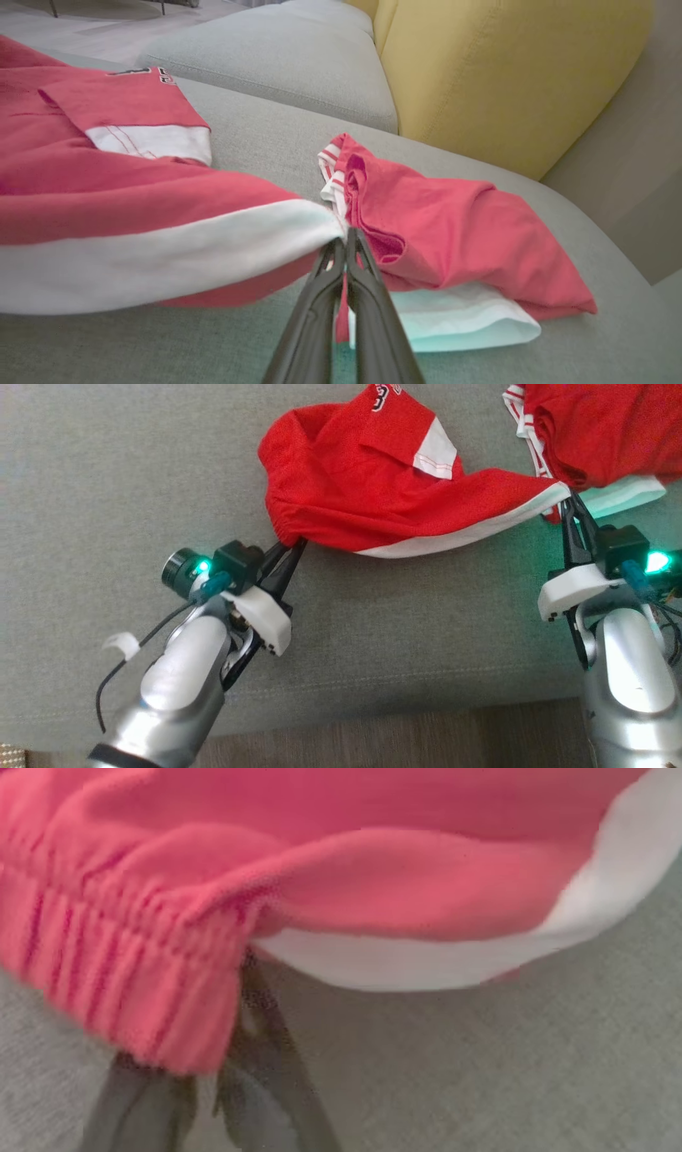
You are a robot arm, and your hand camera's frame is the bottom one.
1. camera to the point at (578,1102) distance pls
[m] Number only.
0.167
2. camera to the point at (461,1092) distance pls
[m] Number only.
0.157
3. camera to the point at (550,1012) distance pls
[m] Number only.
0.181
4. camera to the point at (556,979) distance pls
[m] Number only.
0.188
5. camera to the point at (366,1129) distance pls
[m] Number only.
0.144
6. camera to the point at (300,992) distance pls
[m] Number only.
0.159
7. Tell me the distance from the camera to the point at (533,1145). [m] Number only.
0.156
